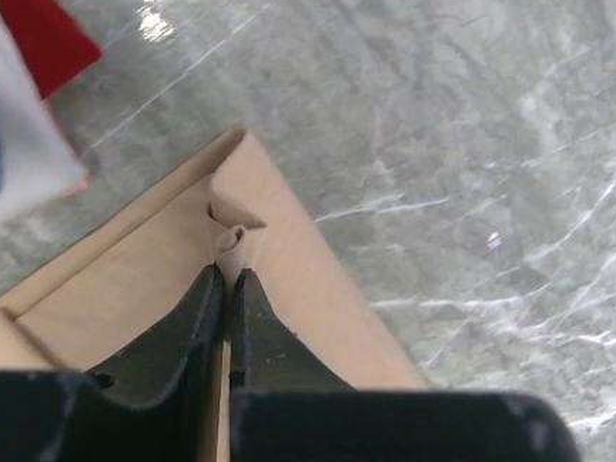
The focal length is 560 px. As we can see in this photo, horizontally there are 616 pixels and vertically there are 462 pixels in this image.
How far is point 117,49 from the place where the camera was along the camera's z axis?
17.4 centimetres

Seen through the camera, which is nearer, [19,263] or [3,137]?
[3,137]

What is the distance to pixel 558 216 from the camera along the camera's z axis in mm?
263

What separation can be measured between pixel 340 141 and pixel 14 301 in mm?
132

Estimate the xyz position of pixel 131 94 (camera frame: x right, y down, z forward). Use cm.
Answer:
(-5.9, -4.5, 18.0)

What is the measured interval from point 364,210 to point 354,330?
5.2cm

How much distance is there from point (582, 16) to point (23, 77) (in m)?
0.215

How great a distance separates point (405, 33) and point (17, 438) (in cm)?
20.3

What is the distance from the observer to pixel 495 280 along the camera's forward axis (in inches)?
10.35

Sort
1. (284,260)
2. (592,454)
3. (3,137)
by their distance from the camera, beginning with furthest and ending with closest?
1. (592,454)
2. (284,260)
3. (3,137)

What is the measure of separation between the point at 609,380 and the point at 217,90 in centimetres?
26.3

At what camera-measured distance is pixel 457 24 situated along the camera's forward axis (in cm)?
21.3

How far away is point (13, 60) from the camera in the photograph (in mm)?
111

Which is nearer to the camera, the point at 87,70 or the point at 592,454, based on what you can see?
the point at 87,70

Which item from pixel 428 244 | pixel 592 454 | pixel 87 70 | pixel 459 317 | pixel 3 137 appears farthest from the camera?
pixel 592 454

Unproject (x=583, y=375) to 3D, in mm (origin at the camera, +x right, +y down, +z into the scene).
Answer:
(144, 76, 307)

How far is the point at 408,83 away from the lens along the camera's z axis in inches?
8.44

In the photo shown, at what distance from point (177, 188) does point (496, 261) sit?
148 millimetres

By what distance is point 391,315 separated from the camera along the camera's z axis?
0.817 ft

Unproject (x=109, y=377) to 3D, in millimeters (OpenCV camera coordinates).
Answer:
(-27, 20, 75)

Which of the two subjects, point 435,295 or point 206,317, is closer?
point 206,317

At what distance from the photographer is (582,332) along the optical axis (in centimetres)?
29.6

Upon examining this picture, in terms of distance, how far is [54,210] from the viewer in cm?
18.4
